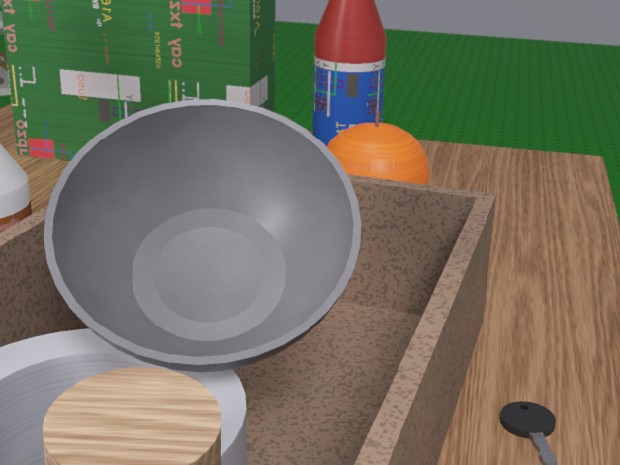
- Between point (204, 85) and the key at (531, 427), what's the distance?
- Roughly 37.9 cm in a straight line.
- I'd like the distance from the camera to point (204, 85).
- 66.9 cm or so.
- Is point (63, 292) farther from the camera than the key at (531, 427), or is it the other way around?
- That would be the key at (531, 427).
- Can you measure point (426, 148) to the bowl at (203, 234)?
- Just about 42.1 cm.
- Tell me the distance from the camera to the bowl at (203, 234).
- I'd estimate 39.0 cm.
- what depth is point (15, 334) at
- Its depth is about 40.8 cm.
